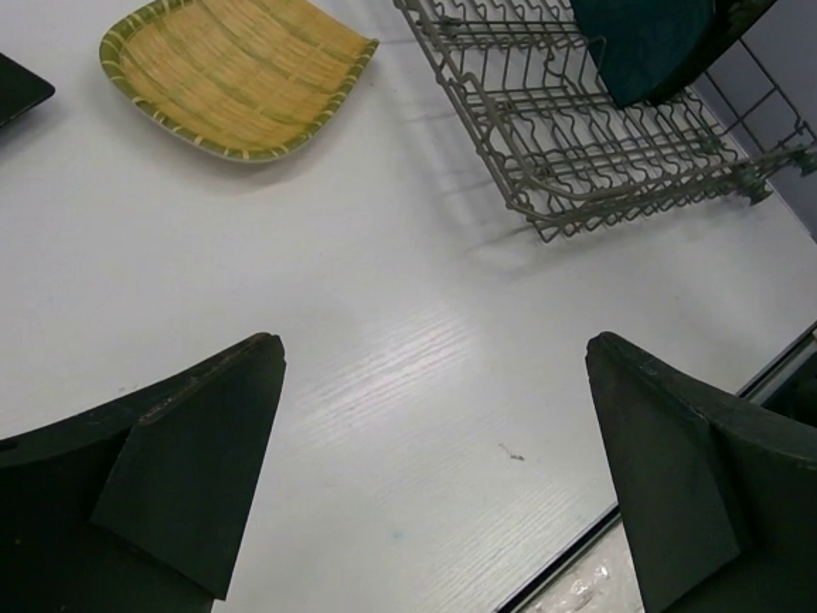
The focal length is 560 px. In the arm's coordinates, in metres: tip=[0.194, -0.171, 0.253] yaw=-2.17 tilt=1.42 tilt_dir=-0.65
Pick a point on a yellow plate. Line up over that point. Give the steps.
Yellow plate: pixel (231, 60)
Spot straight below the gripper: (311, 488)
Offset right in the picture ~ -0.112 m
Offset up in the picture ~ 0.336 m
Picture right, in the arm's axes = (cos(yaw), sin(yaw)) = (cos(-2.17), sin(-2.17)) = (-0.564, -0.826)
Picture up, in the arm's axes = (-sin(yaw), cos(yaw)) = (0.826, -0.564)
Move = offset right * picture right + offset up * picture up = -0.112 * (-0.564, -0.826) + 0.336 * (0.826, -0.564) = (0.341, -0.097) m
New position = tip + move = (0.194, -0.171) + (0.341, -0.097) = (0.535, -0.268) m
Length of the move = sqrt(0.341**2 + (-0.097)**2) = 0.355 m
Lined up to begin with (within 0.02 m)? 0.355 >= 0.02, so no
